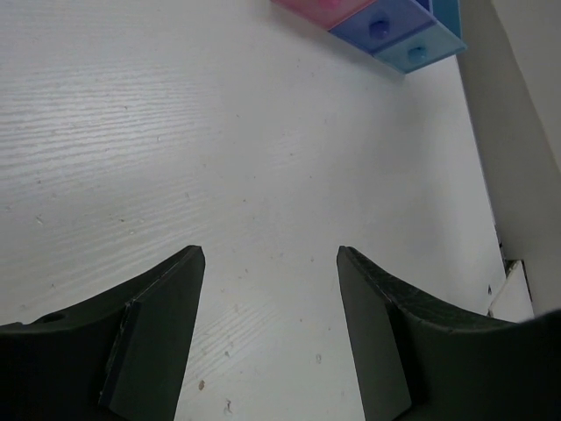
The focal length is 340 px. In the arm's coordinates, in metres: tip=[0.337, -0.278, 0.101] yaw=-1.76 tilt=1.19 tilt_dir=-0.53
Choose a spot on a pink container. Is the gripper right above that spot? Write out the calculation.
Pink container: at (324, 17)
Going straight down, the gripper lands at: (181, 260)
Gap right in the picture ≈ 0.120 m
Gap up in the picture ≈ 0.227 m
Picture right, in the arm's axes = (cos(yaw), sin(yaw)) = (cos(-1.76), sin(-1.76)) = (-0.188, -0.982)
Picture up, in the arm's axes = (-sin(yaw), cos(yaw)) = (0.982, -0.188)
Move = gap right × picture right + gap up × picture up = 0.120 × (-0.188, -0.982) + 0.227 × (0.982, -0.188) = (0.200, -0.161) m
Goal = tip + move = (0.337, -0.278) + (0.200, -0.161) = (0.537, -0.439) m
Distance to move = √(0.200² + (-0.161)²) = 0.257 m
Lined up (within 0.02 m)? 0.257 ≥ 0.02, so no
